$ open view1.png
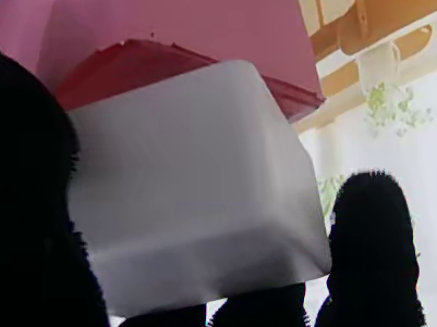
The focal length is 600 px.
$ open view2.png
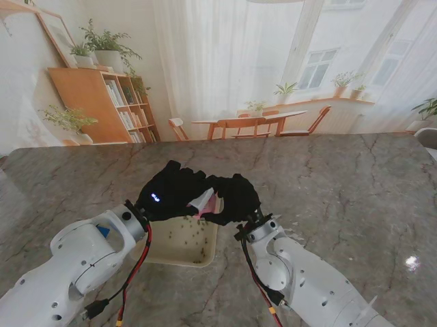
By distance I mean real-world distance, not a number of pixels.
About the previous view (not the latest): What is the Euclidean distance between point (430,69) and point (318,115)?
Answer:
It comes to 0.139 meters.
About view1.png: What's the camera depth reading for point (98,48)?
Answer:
About 0.118 meters from the camera.
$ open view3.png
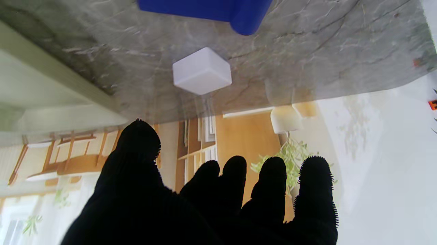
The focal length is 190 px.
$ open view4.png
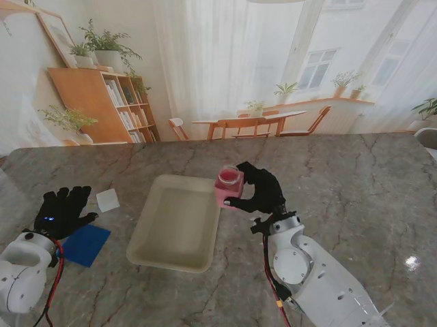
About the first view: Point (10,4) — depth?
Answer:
Its depth is about 0.143 meters.
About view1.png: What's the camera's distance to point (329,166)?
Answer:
Approximately 0.588 meters.
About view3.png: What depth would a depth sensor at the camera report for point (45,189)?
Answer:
Its depth is about 0.562 meters.
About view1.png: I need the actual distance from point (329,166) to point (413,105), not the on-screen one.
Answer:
That's roughly 0.113 meters.
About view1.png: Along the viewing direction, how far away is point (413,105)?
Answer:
It's 0.505 meters away.
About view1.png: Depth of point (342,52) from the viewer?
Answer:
The camera is 0.581 meters from point (342,52).
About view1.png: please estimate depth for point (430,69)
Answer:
Somewhere near 0.493 meters.
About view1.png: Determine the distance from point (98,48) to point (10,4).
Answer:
Best guess: 0.038 meters.
